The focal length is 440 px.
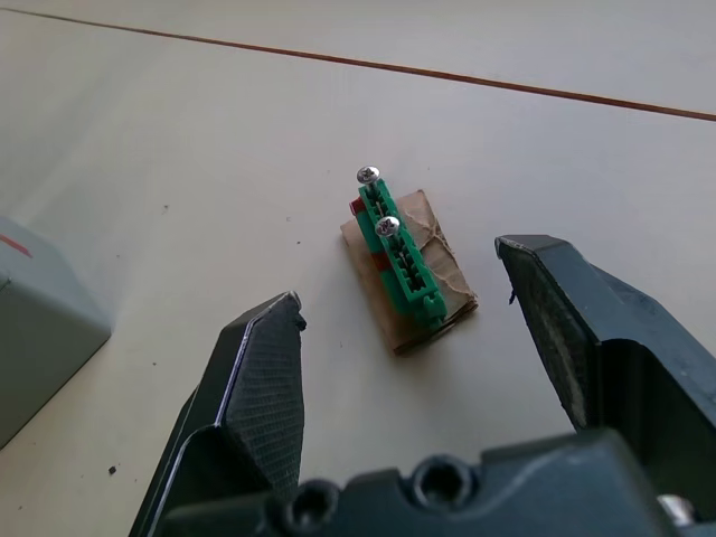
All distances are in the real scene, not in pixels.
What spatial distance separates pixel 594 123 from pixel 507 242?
0.230 feet

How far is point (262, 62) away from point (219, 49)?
0.132 ft

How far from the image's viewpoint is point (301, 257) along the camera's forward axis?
0.138 m

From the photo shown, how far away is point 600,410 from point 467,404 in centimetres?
4.3

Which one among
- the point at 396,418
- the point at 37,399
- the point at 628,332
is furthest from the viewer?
the point at 37,399

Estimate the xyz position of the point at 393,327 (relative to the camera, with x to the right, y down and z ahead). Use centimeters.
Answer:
(1.0, 1.7, 11.8)

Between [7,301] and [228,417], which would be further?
[7,301]

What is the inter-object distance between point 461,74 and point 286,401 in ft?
0.451

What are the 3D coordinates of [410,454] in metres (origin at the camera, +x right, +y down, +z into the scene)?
(0.012, 0.044, 0.101)

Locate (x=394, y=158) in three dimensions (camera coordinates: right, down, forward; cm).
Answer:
(1.2, -3.6, 14.7)

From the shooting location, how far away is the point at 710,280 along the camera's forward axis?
0.110m

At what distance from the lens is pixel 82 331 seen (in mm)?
147

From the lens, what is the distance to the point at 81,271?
7.07 inches

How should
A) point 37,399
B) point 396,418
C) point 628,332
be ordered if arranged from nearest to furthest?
point 628,332 < point 396,418 < point 37,399

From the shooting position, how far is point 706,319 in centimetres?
10.4

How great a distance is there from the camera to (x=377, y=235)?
0.386 feet

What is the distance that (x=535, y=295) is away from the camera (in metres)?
0.084

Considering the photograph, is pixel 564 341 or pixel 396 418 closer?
pixel 564 341

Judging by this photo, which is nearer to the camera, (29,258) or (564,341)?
(564,341)

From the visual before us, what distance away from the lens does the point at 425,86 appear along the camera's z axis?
0.165 metres

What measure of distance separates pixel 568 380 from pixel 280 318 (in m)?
0.061

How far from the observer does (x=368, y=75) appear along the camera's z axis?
6.85 inches

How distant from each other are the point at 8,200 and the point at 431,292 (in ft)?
0.768
